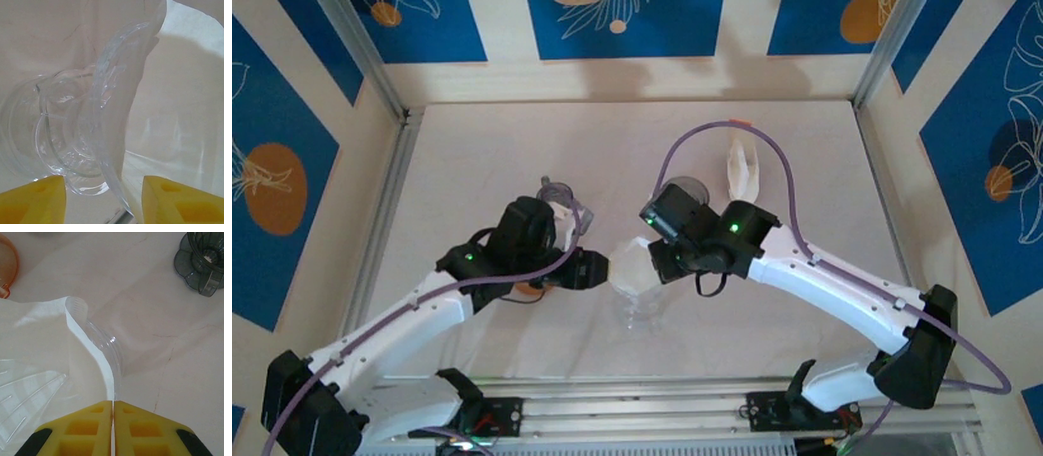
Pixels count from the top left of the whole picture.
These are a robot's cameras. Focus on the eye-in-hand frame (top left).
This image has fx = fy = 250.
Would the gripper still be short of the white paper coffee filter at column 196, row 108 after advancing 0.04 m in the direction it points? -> yes
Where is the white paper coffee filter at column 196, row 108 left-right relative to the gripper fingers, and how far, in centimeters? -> 5.7 cm to the right
